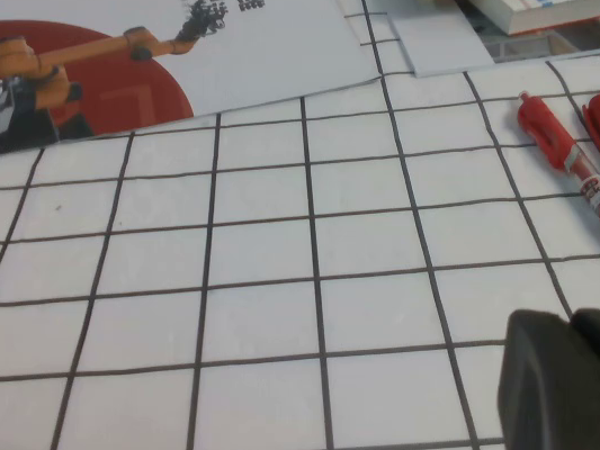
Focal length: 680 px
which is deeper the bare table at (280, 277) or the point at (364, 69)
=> point at (364, 69)
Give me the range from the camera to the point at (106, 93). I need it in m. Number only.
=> 0.410
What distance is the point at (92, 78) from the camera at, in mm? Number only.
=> 424
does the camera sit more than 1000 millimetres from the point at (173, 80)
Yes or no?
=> No.
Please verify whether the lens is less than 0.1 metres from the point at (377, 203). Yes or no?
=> No.
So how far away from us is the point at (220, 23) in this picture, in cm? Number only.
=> 46.6
